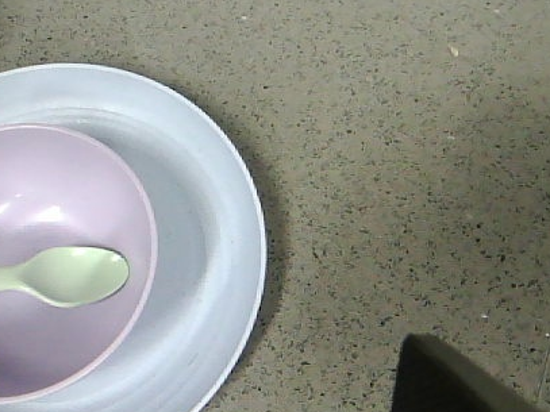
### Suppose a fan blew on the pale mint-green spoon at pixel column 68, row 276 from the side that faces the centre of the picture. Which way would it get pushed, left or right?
left

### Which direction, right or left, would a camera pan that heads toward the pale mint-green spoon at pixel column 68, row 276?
left

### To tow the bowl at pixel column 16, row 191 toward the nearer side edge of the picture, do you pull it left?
yes

